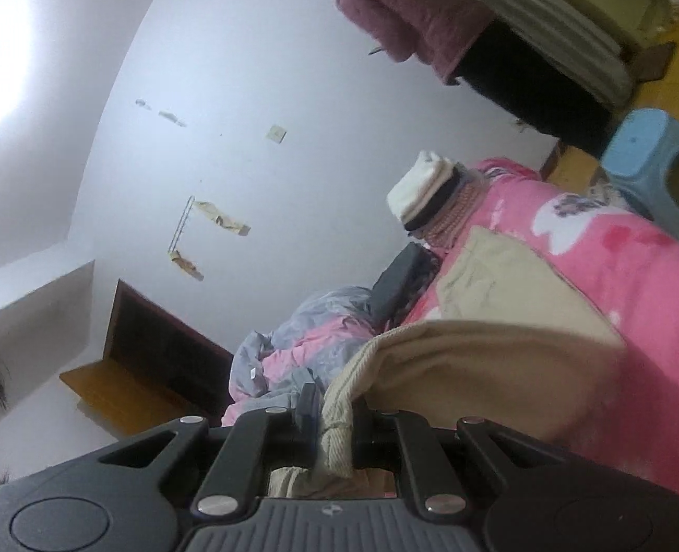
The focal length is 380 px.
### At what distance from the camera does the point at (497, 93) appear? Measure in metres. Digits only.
1.31

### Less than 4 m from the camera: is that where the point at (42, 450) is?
yes

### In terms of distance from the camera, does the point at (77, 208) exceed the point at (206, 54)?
yes

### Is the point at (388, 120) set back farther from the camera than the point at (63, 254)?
no

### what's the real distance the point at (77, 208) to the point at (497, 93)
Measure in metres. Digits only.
2.78

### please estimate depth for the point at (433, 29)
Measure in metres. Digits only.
1.13

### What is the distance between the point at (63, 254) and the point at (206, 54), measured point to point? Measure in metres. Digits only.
1.73

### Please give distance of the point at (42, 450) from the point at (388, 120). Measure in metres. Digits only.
3.03

